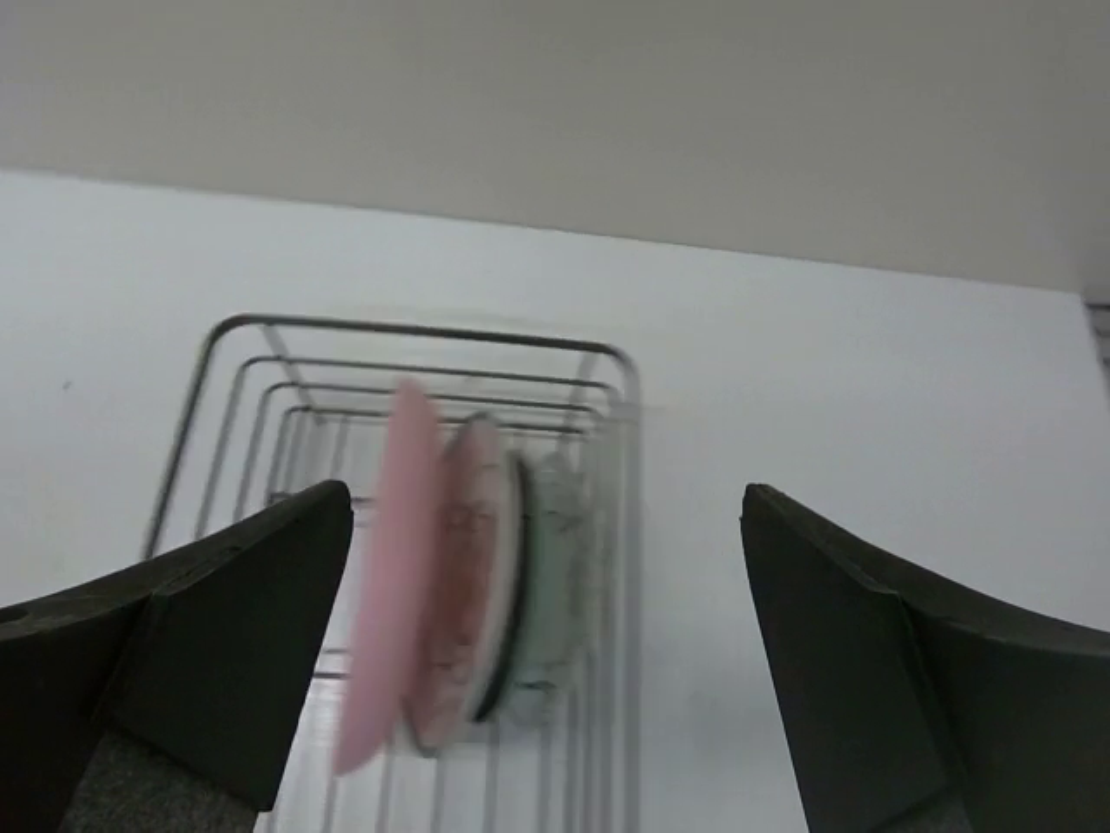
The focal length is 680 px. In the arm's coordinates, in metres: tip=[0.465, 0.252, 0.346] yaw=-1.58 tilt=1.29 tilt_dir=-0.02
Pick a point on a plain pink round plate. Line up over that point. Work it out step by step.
Plain pink round plate: at (396, 573)
Where the gripper would land: (538, 616)
Offset right in the image ~ -0.060 m
Offset up in the image ~ 0.010 m
Image right, in the arm's axes = (cos(yaw), sin(yaw)) = (cos(-1.58), sin(-1.58)) = (-0.009, -1.000)
Image up, in the arm's axes = (-sin(yaw), cos(yaw)) = (1.000, -0.009)
Move = offset right * image right + offset up * image up = -0.060 * (-0.009, -1.000) + 0.010 * (1.000, -0.009) = (0.011, 0.060) m
New position = tip + move = (0.465, 0.252) + (0.011, 0.060) = (0.476, 0.312) m
Distance to move = sqrt(0.011**2 + 0.060**2) = 0.061 m
Already lined up (within 0.02 m)? 0.061 >= 0.02, so no
